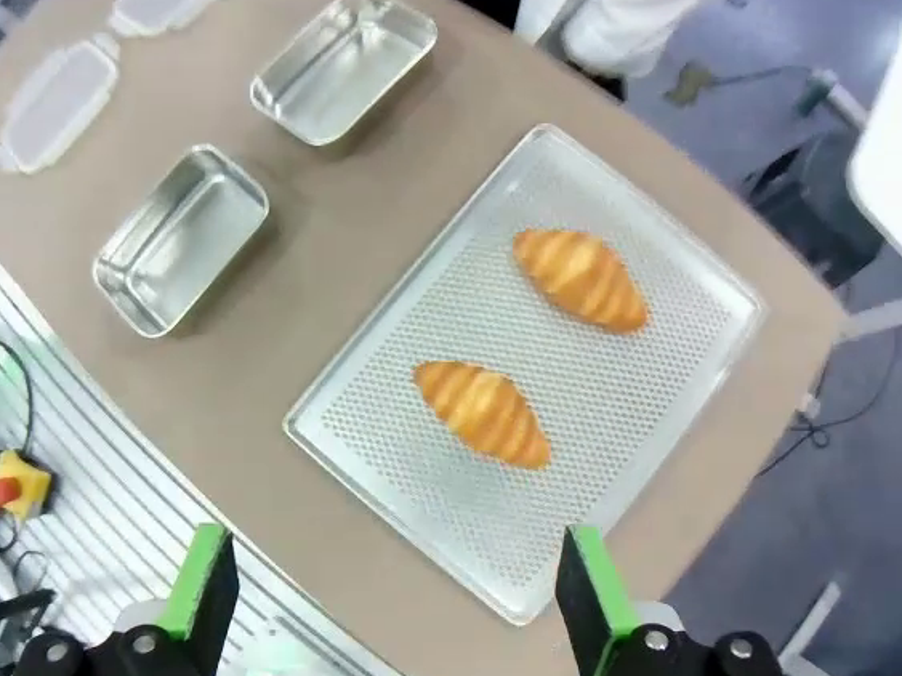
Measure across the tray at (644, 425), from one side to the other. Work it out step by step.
Actual span: about 31.0 cm
Edge pixels: (409, 270), (652, 473)
Apparent span = sqrt((652 - 409)^2 + (473 - 270)^2) = 317 px
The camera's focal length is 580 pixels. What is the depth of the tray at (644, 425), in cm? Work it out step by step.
Distance = focal length * actual span / apparent span = 580 * 31.0 / 317 = 56.7 cm
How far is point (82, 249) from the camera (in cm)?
60.9
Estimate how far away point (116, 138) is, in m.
0.618
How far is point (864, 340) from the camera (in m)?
1.321
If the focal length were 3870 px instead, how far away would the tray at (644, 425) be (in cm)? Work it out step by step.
Distance = focal length * actual span / apparent span = 3870 * 31.0 / 317 = 378.5 cm
